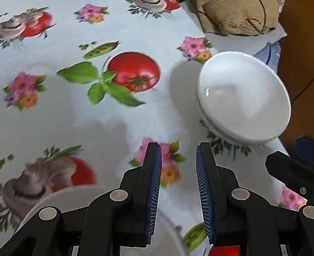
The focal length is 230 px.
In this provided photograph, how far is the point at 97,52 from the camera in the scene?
293 millimetres

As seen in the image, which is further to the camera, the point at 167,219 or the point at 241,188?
the point at 167,219

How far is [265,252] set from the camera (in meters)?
0.054

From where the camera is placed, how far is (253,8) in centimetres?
50.6

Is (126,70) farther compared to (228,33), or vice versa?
(228,33)

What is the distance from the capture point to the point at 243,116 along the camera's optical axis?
0.907ft

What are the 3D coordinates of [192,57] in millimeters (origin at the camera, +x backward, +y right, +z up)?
(-320, 51, 99)

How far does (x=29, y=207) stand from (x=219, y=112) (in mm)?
237

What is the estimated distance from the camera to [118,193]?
85 mm

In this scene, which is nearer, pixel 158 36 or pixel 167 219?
pixel 167 219

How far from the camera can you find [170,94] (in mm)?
284

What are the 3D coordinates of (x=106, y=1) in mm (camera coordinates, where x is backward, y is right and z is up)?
(-350, -91, 210)

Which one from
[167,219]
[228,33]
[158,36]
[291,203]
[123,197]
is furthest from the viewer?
[228,33]

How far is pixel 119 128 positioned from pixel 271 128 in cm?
16.3

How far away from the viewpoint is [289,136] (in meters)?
1.005

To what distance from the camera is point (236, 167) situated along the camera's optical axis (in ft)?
0.832

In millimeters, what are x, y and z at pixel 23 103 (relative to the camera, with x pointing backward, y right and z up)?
(-239, -155, 23)

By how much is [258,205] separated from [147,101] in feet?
0.696

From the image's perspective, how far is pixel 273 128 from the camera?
0.227 m

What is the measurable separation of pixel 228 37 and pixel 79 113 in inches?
19.59

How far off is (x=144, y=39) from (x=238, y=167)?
0.215 m

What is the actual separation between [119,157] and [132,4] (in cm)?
26.9

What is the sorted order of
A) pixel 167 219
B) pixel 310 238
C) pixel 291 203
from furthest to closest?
pixel 291 203
pixel 167 219
pixel 310 238
